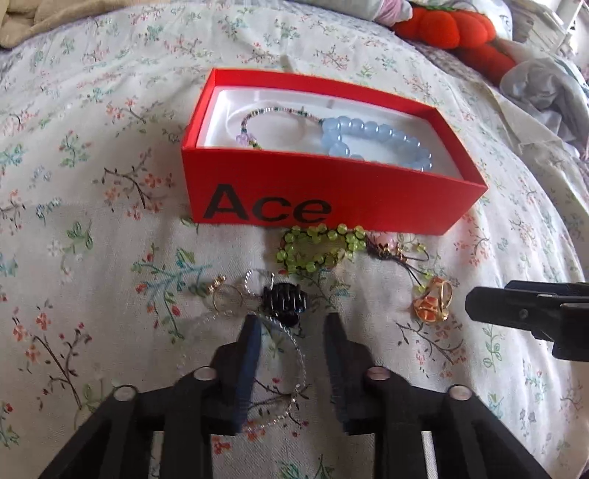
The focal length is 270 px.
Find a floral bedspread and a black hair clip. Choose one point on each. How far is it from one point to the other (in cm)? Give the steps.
Floral bedspread: at (105, 260), depth ≈ 12.7 cm
Black hair clip: at (285, 301), depth ≈ 13.8 cm
Gap in the image plane ≈ 10.6 cm
Depth gap = 13.8 - 12.7 = 1.1 cm
Straight-line distance = √(gap in the image plane² + depth gap²) = √(10.6² + 1.1²) = 10.7 cm
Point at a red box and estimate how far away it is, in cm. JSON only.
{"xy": [234, 185], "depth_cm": 12.9}
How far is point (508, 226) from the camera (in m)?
0.227
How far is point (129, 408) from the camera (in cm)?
5.5
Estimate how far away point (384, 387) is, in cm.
6.8
